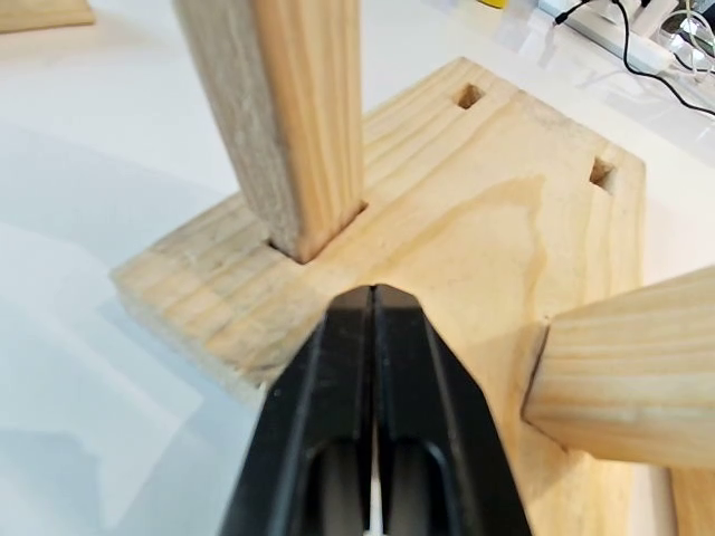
Input: Roughly how far is the spot at (x=240, y=274) from the spot at (x=558, y=212) in the actual scene, in cm? Roughly is fine. Say it as you would aloud.
Output: fourteen centimetres
Input: Estimate the distance that separates the spot at (x=223, y=278) and the spot at (x=447, y=168). Give it in cm. Roughly is fine. Say it as you would aloud.
Output: ten centimetres
Input: Relative to the camera, is the spot at (x=629, y=274) nearer than the spot at (x=280, y=293)?
Output: no
Input: Need depth of the spot at (x=447, y=168) from the camera. Give it in cm. Roughly is fine. Say it as you would aloud.
Output: fifteen centimetres
Input: Please estimate how far the spot at (x=478, y=127) lies from the spot at (x=280, y=293). Give it in cm. Roughly is fine. Say it as you would aloud.
Output: fourteen centimetres
Input: Given 5.4 centimetres, is the spot at (x=240, y=274) nearer the camera than that?
Output: no
